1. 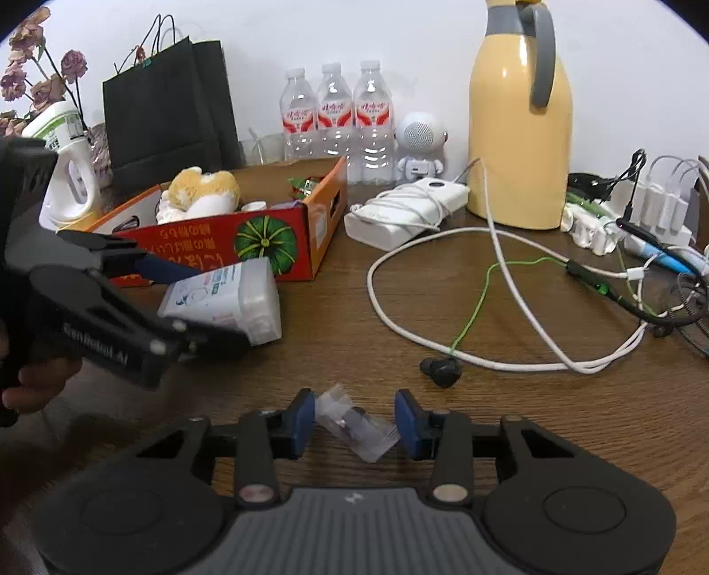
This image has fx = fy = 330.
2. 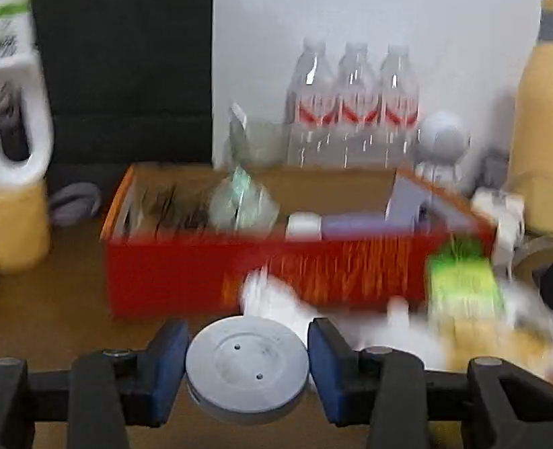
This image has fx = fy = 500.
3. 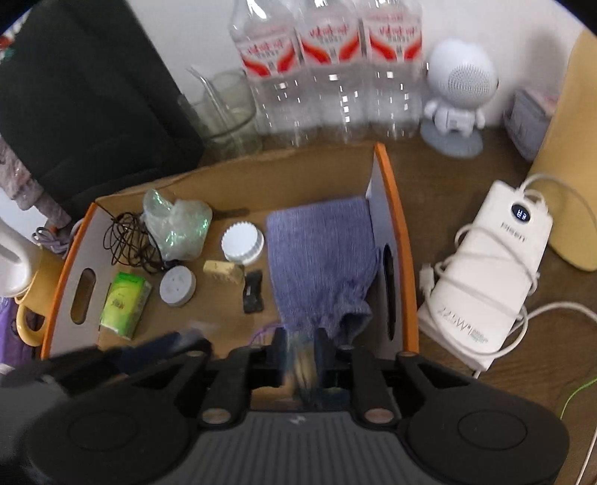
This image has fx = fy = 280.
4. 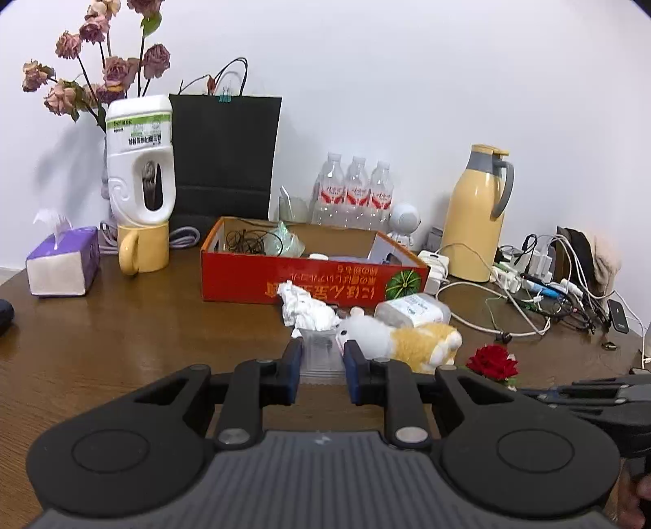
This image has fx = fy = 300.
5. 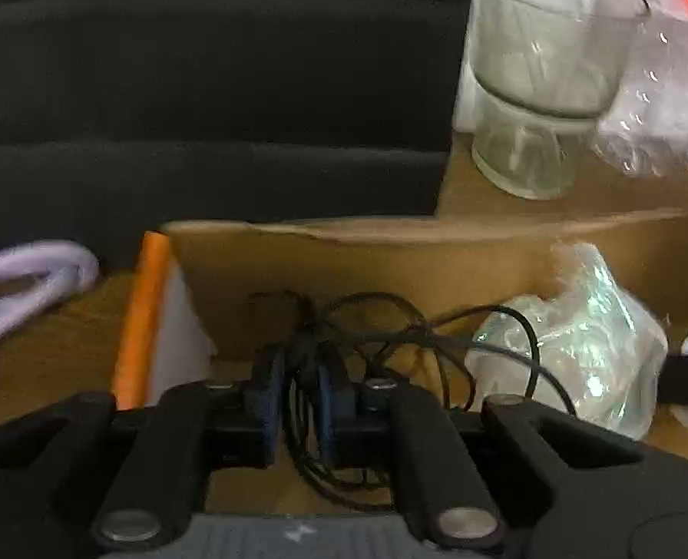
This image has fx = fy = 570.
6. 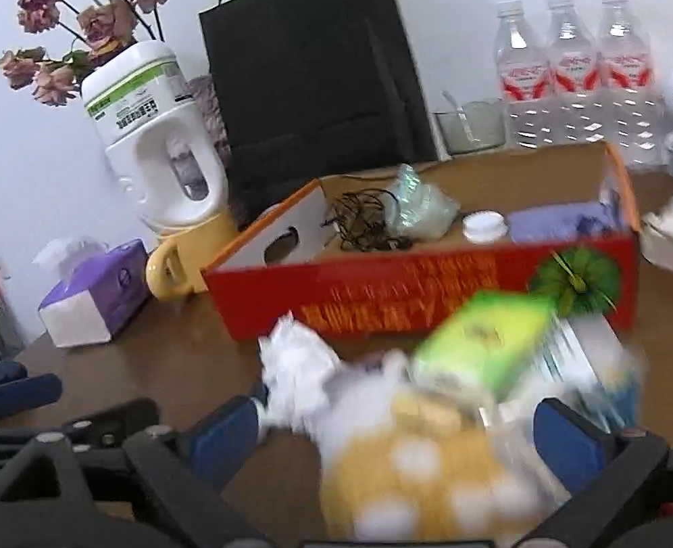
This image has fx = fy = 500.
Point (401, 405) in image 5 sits 9.8 cm from the camera.
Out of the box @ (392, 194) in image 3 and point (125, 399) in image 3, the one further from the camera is the box @ (392, 194) in image 3.
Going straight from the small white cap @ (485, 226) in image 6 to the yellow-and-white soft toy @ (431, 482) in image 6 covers 33.1 cm.
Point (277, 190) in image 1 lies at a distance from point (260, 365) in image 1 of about 33.0 cm.
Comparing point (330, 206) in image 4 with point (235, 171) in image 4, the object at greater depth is point (330, 206) in image 4.
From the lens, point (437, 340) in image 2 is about 27.8 cm away.
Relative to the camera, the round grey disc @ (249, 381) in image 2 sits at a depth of 13.7 cm.
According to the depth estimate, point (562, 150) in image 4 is 78.2 cm from the camera.
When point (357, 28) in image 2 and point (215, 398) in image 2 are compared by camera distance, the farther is point (357, 28) in image 2.
